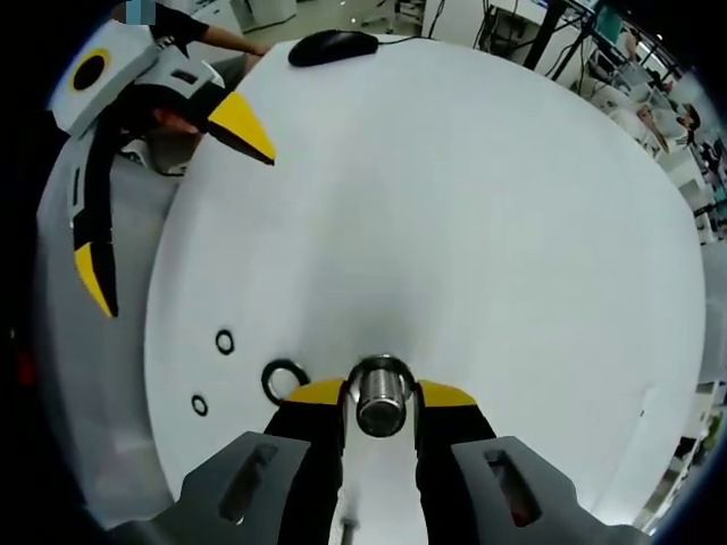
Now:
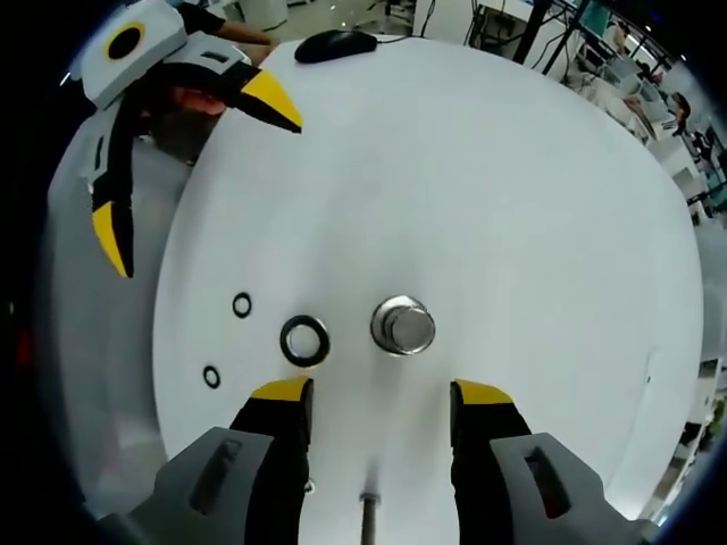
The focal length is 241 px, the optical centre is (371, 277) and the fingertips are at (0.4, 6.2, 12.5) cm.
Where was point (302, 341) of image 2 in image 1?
[282, 383]
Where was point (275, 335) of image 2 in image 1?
[257, 375]
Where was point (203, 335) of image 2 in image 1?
[191, 367]
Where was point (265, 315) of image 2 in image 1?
[247, 354]
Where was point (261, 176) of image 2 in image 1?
[243, 205]
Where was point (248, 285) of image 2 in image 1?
[231, 320]
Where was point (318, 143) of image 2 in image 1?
[304, 165]
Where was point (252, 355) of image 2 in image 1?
[236, 391]
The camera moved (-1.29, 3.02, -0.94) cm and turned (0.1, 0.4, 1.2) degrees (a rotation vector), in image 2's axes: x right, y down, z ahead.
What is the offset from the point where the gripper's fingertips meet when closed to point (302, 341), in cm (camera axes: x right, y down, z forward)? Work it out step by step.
Match in image 1: (282, 383)
Lens distortion: too large to triangulate
Depth by eye ≈ 15.3 cm
Right of the camera ≈ -4.6 cm
Down from the camera ≈ 4.3 cm
Offset = (right, down, depth) - fingertips = (-4.6, 4.3, 15.3) - (0.4, 6.2, 12.5) = (-5.0, -1.9, 2.8) cm
Between the fingers? no
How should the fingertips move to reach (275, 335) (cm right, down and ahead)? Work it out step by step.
Match in image 1: (257, 375)
Lens distortion: too large to triangulate
Depth by eye ≈ 15.4 cm
Right of the camera ≈ -6.6 cm
Down from the camera ≈ 4.0 cm
Offset = (right, down, depth) - fingertips = (-6.6, 4.0, 15.4) - (0.4, 6.2, 12.5) = (-7.0, -2.2, 2.9) cm
Between the fingers? no
